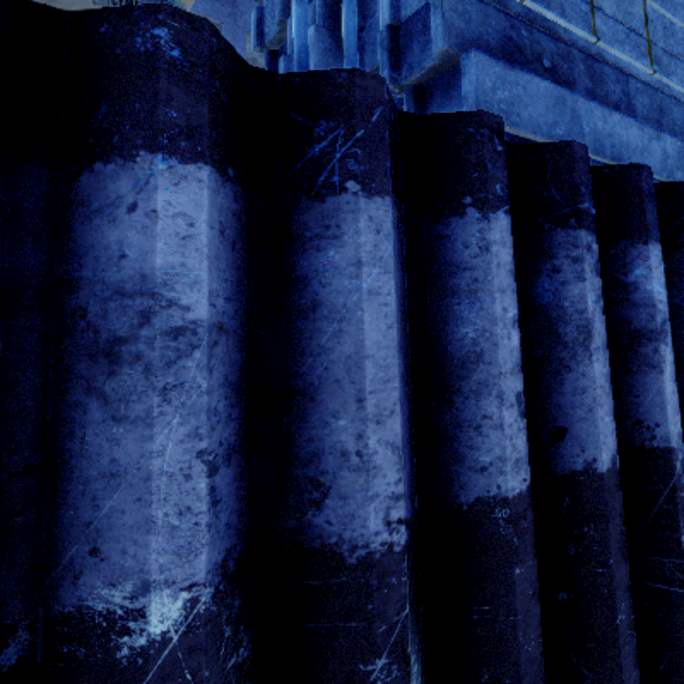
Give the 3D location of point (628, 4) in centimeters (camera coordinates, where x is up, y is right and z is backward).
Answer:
(251, 213, -354)

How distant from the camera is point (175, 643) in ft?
3.85

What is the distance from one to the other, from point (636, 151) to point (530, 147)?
202 cm

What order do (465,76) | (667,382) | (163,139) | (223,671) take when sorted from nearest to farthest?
(163,139)
(223,671)
(667,382)
(465,76)

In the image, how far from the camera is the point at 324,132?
1.44m

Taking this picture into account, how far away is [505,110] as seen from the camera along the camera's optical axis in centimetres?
269

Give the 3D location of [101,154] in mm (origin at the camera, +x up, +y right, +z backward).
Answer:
(403, -498, -1185)

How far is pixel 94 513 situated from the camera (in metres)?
1.17

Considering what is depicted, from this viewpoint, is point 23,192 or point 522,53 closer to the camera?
point 23,192

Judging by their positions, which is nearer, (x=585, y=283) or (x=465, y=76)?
(x=585, y=283)

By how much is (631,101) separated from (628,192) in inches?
74.3

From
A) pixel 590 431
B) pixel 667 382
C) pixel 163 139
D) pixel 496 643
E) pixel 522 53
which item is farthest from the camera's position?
pixel 522 53

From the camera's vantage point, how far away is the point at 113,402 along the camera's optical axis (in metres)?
1.17

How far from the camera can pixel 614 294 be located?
2222 millimetres

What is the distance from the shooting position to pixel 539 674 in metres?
1.70

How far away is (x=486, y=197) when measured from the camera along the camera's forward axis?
66.1 inches

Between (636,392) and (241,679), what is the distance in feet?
5.78

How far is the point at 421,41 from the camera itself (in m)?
2.83

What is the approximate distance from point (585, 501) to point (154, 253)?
64.9 inches

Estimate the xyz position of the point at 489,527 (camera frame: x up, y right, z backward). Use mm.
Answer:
(-543, 453, -1677)

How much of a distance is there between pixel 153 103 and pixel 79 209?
0.89 feet

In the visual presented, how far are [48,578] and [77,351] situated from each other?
429mm

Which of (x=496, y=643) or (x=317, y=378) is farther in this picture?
(x=496, y=643)
